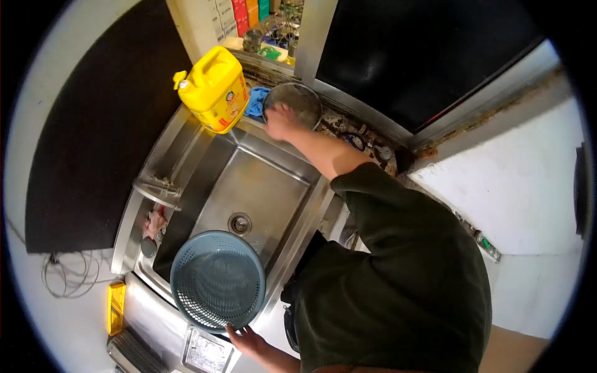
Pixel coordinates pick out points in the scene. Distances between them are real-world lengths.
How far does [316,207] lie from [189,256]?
471 mm

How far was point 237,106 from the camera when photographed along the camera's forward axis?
562 mm

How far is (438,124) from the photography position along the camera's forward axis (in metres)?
0.486

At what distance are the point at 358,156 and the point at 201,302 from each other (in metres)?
0.655

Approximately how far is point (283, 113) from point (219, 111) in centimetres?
19.0

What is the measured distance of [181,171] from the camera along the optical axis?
0.600m

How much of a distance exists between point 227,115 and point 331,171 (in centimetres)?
39.1

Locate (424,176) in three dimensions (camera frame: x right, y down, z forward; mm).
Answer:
(474, -52, 606)

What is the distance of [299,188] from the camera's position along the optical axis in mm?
1178

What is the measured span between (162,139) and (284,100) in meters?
0.458

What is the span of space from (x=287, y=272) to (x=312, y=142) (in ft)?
1.364

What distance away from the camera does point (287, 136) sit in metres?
0.484

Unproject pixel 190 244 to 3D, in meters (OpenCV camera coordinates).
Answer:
(-0.374, 0.188, 0.572)

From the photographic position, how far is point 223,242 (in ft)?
2.033

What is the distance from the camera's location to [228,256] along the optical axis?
2.032 feet

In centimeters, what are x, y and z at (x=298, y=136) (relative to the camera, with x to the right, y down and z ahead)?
(0.0, -13.3, 45.5)

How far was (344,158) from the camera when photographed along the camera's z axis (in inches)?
13.55

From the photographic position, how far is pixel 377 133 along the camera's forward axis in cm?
65.6
